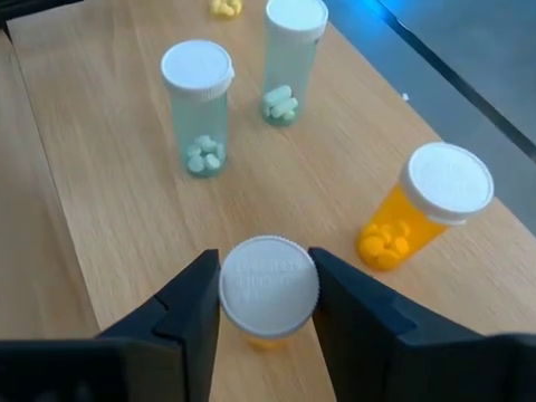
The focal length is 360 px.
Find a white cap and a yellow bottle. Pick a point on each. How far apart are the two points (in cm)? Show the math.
White cap: pixel (267, 275), depth ≈ 9.3 cm
Yellow bottle: pixel (441, 193), depth ≈ 10.8 cm
Offset in the image plane ≈ 5.8 cm
Depth offset = 10.8 - 9.3 = 1.5 cm
Total distance = √(offset in the image plane² + depth offset²) = √(5.8² + 1.5²) = 6.0 cm
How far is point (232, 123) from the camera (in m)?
0.20
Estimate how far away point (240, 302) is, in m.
0.09
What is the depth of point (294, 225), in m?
0.17
